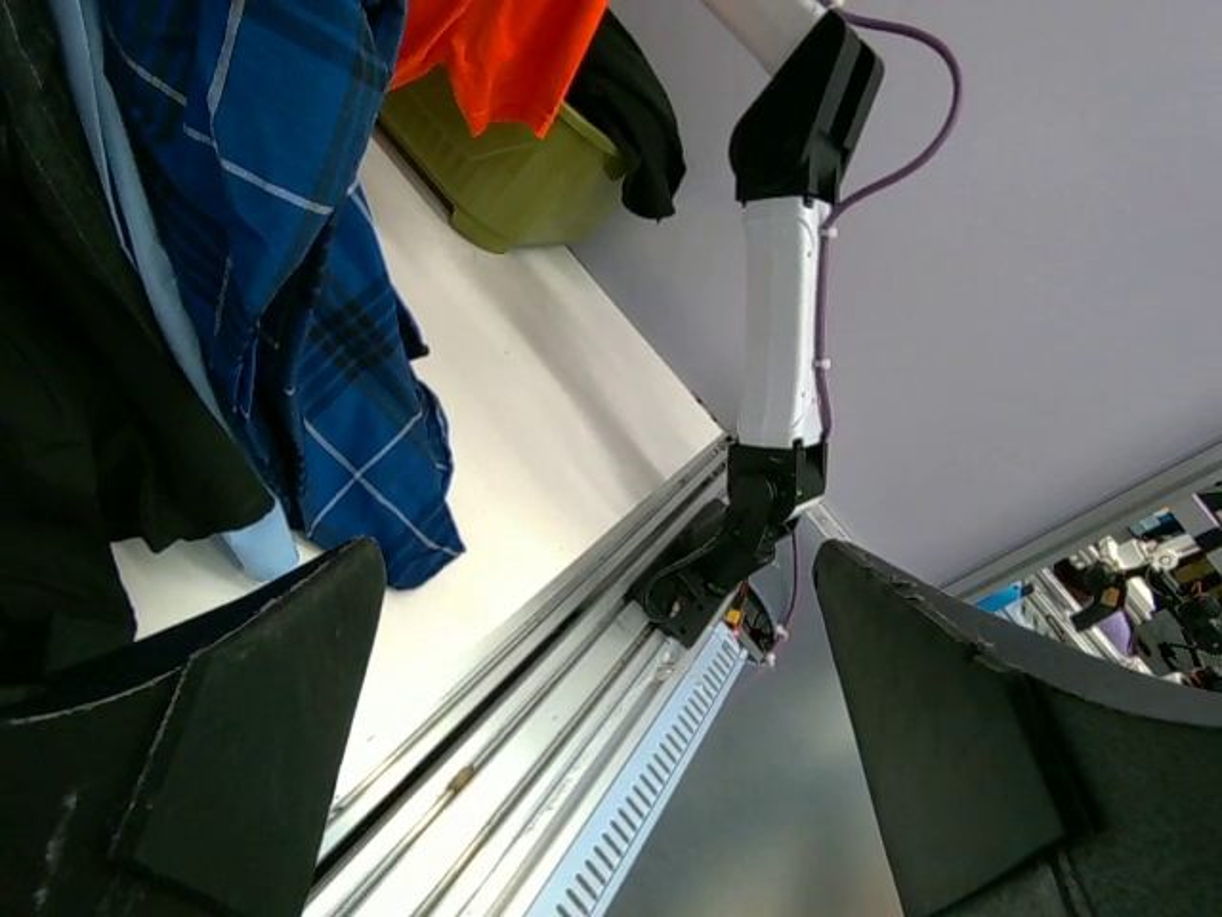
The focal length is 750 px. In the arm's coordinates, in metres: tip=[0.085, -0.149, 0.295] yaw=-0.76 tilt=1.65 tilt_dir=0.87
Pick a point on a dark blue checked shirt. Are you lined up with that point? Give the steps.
Dark blue checked shirt: pixel (249, 96)
Spot straight below the gripper: (177, 901)
Offset right in the picture ≈ -0.114 m, after correcting for the viewing angle (in raw pixels, the point is right of the landing spot)
Offset up in the picture ≈ 0.155 m
Picture right, in the arm's axes = (cos(yaw), sin(yaw)) = (cos(-0.76), sin(-0.76)) = (0.725, -0.689)
Picture up, in the arm's axes = (-sin(yaw), cos(yaw)) = (0.689, 0.725)
Move = offset right × picture right + offset up × picture up = -0.114 × (0.725, -0.689) + 0.155 × (0.689, 0.725) = (0.024, 0.191) m
New position = tip + move = (0.085, -0.149) + (0.024, 0.191) = (0.109, 0.042) m
Distance to move = √(0.024² + 0.191²) = 0.193 m
Lined up (within 0.02 m)? 0.193 ≥ 0.02, so no
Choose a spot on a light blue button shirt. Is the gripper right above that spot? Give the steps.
Light blue button shirt: pixel (264, 549)
Spot straight below the gripper: (177, 901)
Offset right in the picture ≈ -0.028 m, after correcting for the viewing angle (in raw pixels, the point is right of the landing spot)
Offset up in the picture ≈ 0.156 m
Picture right, in the arm's axes = (cos(yaw), sin(yaw)) = (cos(-0.76), sin(-0.76)) = (0.725, -0.689)
Picture up, in the arm's axes = (-sin(yaw), cos(yaw)) = (0.689, 0.725)
Move = offset right × picture right + offset up × picture up = -0.028 × (0.725, -0.689) + 0.156 × (0.689, 0.725) = (0.087, 0.132) m
New position = tip + move = (0.085, -0.149) + (0.087, 0.132) = (0.172, -0.017) m
Distance to move = √(0.087² + 0.132²) = 0.158 m
Lined up (within 0.02 m)? 0.158 ≥ 0.02, so no
